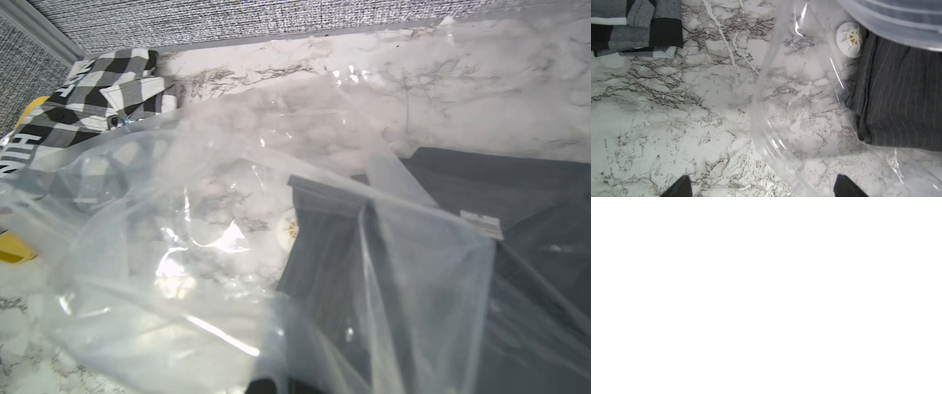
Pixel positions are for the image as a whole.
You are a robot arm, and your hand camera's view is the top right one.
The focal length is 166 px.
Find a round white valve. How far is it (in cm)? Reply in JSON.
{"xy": [849, 38], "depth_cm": 26.3}
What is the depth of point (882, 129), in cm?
22.7
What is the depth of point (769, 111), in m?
0.23
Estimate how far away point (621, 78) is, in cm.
21.0
